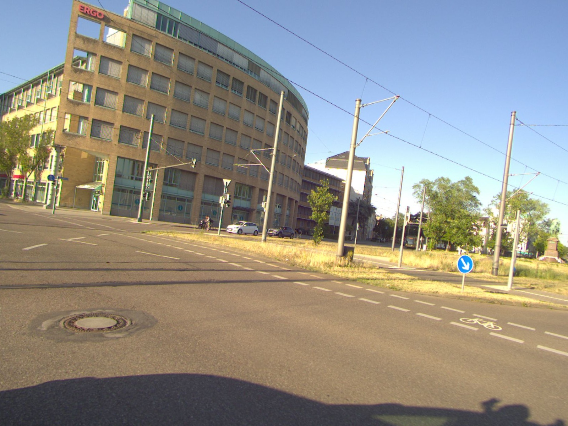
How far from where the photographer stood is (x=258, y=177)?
5600cm

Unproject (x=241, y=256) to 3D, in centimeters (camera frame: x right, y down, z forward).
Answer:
(-169, 168, 1388)

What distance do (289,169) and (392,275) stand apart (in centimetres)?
5163

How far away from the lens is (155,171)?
146 feet

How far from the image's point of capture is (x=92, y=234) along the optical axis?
15.4m

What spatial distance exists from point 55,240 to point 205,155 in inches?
1479

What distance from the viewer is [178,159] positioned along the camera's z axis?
45452 millimetres

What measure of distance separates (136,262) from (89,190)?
1872 inches

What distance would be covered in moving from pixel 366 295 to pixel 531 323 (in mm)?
3875

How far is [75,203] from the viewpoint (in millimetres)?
49015

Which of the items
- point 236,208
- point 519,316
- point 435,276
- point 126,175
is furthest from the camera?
point 236,208

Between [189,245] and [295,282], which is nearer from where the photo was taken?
[295,282]

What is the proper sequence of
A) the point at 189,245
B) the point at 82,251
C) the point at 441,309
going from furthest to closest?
1. the point at 189,245
2. the point at 82,251
3. the point at 441,309

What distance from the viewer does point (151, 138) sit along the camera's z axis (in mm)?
39238

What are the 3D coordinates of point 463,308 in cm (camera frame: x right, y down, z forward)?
(473, 242, 913)

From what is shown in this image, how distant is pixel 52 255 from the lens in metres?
8.66

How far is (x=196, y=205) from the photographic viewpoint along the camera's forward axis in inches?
1868

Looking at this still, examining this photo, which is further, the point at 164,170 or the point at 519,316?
the point at 164,170

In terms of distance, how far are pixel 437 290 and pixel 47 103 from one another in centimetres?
6250

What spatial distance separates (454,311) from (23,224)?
1868 centimetres

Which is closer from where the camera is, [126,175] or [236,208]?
[126,175]

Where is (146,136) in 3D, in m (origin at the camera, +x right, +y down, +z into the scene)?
(-16.76, -9.03, 43.20)

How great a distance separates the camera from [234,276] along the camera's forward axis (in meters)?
9.39
